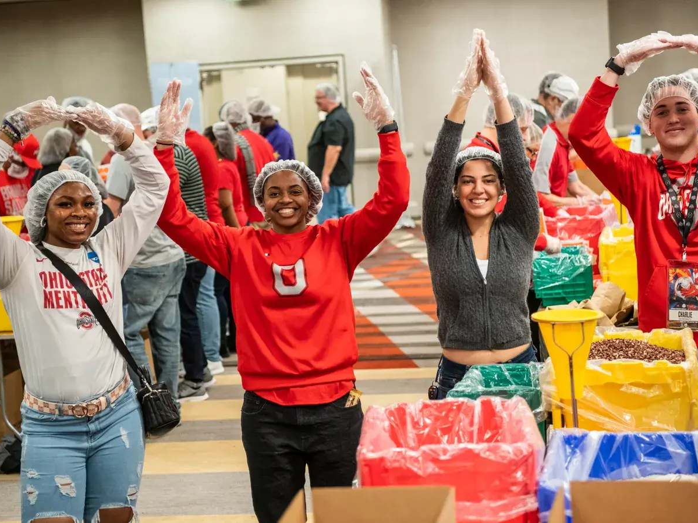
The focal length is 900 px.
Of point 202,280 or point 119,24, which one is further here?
point 119,24

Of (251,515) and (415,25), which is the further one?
(415,25)

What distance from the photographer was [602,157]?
289cm

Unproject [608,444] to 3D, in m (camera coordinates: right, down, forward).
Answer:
(0.55, 0.38, 1.90)

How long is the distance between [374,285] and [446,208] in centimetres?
642

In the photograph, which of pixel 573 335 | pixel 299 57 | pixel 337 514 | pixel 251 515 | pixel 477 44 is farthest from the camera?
pixel 299 57

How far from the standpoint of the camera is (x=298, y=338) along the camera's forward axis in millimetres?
2670

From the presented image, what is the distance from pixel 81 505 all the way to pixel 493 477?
1.49 meters

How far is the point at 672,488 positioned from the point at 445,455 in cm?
41

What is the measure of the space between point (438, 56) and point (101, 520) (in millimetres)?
11996

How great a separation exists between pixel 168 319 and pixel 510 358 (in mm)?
2899

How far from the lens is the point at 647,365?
2.30 m

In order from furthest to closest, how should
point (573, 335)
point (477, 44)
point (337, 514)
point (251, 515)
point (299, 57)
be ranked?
point (299, 57), point (251, 515), point (477, 44), point (573, 335), point (337, 514)

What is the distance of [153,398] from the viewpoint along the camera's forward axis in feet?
9.61

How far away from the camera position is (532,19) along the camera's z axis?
534 inches

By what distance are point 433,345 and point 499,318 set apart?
3.93 meters

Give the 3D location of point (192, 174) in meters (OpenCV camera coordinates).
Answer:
(-0.93, -0.51, 5.36)

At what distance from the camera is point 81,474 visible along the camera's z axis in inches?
106

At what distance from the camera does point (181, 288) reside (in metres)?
5.74

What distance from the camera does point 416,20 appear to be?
45.5 feet

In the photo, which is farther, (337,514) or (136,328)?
(136,328)

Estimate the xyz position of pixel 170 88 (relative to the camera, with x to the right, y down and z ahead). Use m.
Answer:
(-0.58, -0.56, 2.91)

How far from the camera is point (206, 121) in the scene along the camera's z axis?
12.9m
